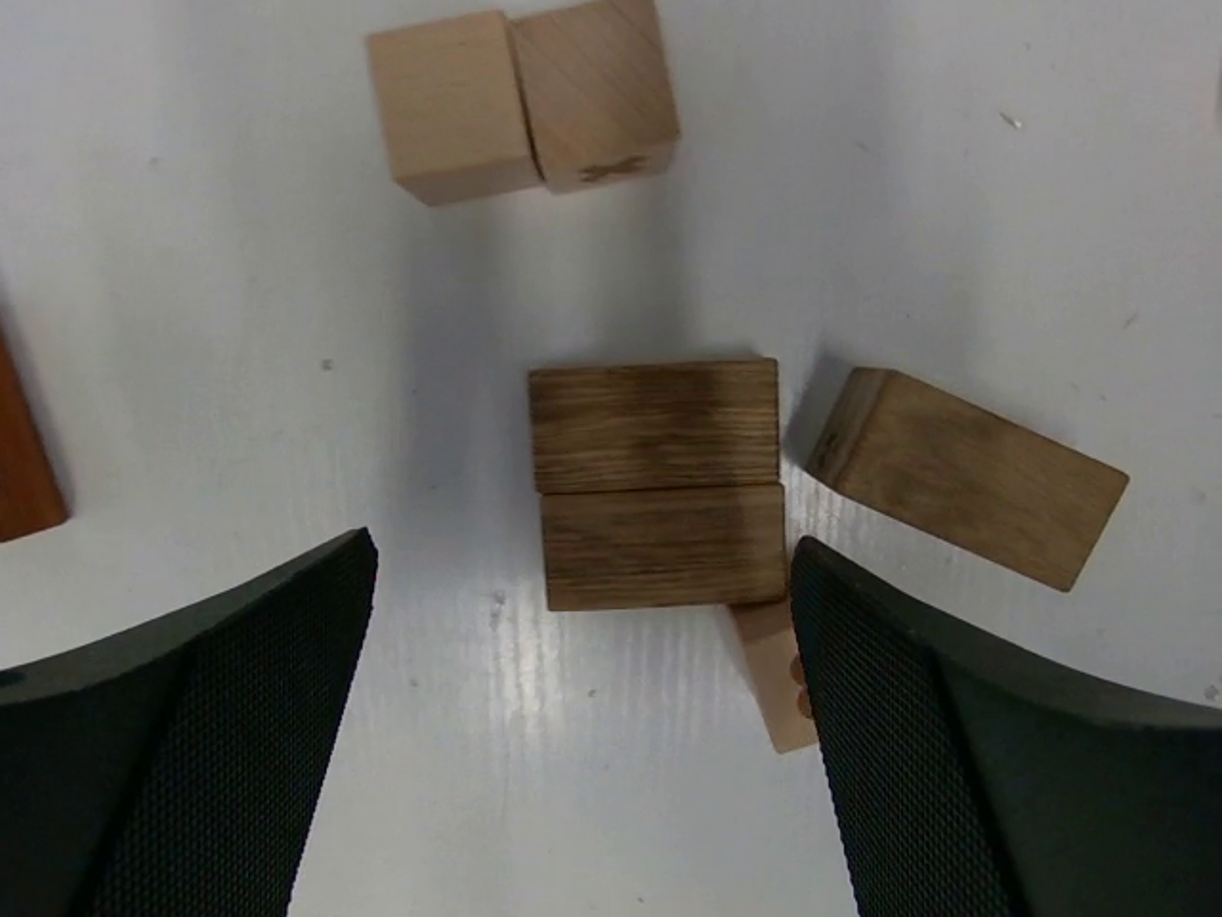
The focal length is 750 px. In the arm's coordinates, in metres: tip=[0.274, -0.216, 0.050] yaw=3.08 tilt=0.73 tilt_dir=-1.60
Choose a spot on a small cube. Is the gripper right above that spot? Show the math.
Small cube: pixel (455, 132)
Where the gripper would land: (589, 516)
Gap right in the image ≈ -0.027 m
Gap up in the image ≈ 0.084 m
Image right, in the arm's axes = (cos(yaw), sin(yaw)) = (cos(3.08), sin(3.08)) = (-0.998, 0.062)
Image up, in the arm's axes = (-sin(yaw), cos(yaw)) = (-0.062, -0.998)
Move = gap right × image right + gap up × image up = -0.027 × (-0.998, 0.062) + 0.084 × (-0.062, -0.998) = (0.022, -0.086) m
New position = tip + move = (0.274, -0.216) + (0.022, -0.086) = (0.296, -0.302) m
Length of the move = √(0.022² + (-0.086)²) = 0.089 m
Lined up (within 0.02 m)? 0.089 ≥ 0.02, so no
